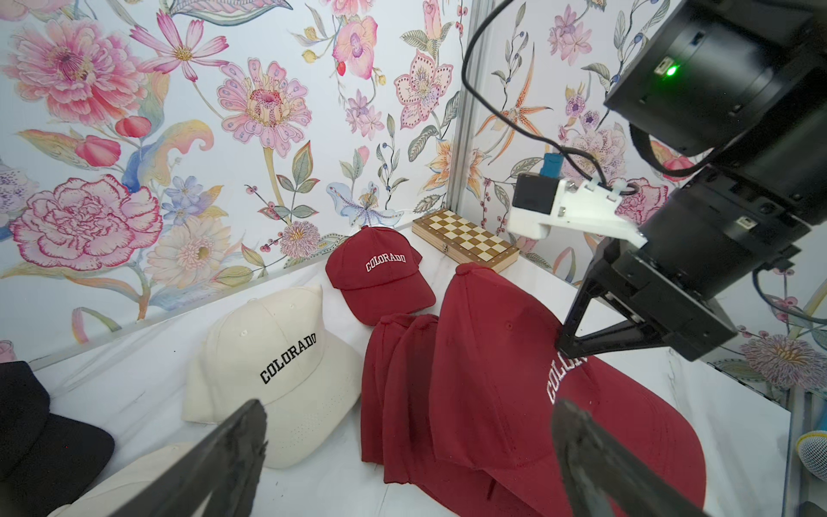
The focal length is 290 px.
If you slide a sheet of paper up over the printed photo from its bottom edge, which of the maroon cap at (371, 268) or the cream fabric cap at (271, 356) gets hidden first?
The cream fabric cap

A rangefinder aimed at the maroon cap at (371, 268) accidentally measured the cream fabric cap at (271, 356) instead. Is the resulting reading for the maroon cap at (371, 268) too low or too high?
Too low

